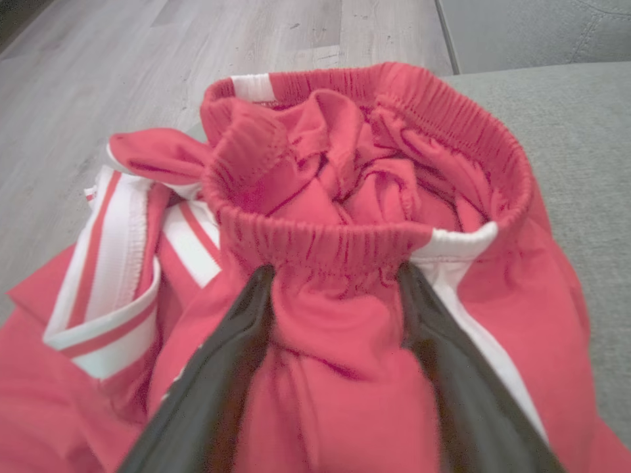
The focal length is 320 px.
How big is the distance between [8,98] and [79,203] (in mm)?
814

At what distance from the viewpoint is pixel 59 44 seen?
1.415 m

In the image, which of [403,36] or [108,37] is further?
[108,37]

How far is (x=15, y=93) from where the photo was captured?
4.075 feet

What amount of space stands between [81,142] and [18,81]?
0.674 metres

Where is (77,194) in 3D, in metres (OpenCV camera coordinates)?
(-0.598, -0.106, 0.839)

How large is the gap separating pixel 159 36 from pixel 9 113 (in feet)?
1.934

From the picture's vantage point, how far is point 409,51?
36.01 inches

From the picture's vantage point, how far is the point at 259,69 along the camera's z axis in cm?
100.7

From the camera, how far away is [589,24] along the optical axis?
307mm

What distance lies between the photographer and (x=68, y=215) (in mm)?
804

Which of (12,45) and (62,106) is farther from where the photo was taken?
(12,45)

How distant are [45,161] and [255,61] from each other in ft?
2.214

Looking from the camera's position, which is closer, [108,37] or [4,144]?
[4,144]

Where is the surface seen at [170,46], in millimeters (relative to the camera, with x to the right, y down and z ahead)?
(-519, -684, 1199)

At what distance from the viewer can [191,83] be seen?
1.033 m

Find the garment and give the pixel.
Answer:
(325, 354)

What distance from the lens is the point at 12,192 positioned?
89.8 cm
